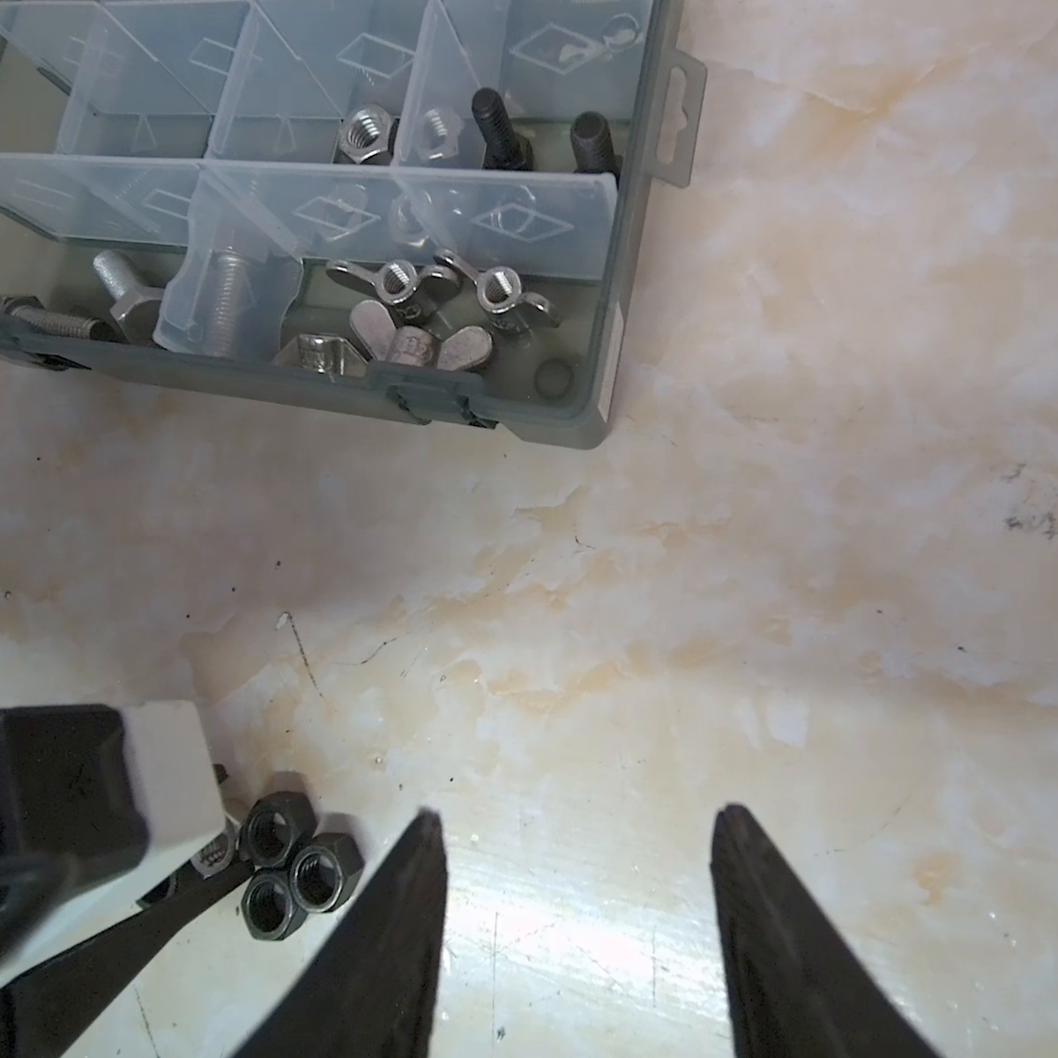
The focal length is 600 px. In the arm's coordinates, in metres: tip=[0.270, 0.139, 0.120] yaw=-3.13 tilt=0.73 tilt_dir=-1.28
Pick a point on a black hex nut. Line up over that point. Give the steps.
Black hex nut: pixel (280, 824)
Where the gripper would land: (651, 742)
Error right in the picture ≈ -0.135 m
Error up in the picture ≈ -0.029 m
Picture right, in the arm's axes = (cos(yaw), sin(yaw)) = (cos(-3.13), sin(-3.13)) = (-1.000, -0.012)
Picture up, in the arm's axes = (-sin(yaw), cos(yaw)) = (0.012, -1.000)
Move = error right × picture right + error up × picture up = -0.135 × (-1.000, -0.012) + (-0.029) × (0.012, -1.000) = (0.135, 0.031) m
Goal = tip + move = (0.270, 0.139) + (0.135, 0.031) = (0.405, 0.170) m
Distance to move = √(0.135² + 0.031²) = 0.139 m
Lined up already (within 0.02 m)? 0.139 ≥ 0.02, so no
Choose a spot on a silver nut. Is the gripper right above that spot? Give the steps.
Silver nut: pixel (368, 126)
Where the gripper would land: (651, 742)
Error right in the picture ≈ -0.109 m
Error up in the picture ≈ 0.232 m
Picture right, in the arm's axes = (cos(yaw), sin(yaw)) = (cos(-3.13), sin(-3.13)) = (-1.000, -0.012)
Picture up, in the arm's axes = (-sin(yaw), cos(yaw)) = (0.012, -1.000)
Move = error right × picture right + error up × picture up = -0.109 × (-1.000, -0.012) + 0.232 × (0.012, -1.000) = (0.112, -0.231) m
Goal = tip + move = (0.270, 0.139) + (0.112, -0.231) = (0.382, -0.092) m
Distance to move = √(0.112² + (-0.231)²) = 0.257 m
Lined up (within 0.02 m)? 0.257 ≥ 0.02, so no
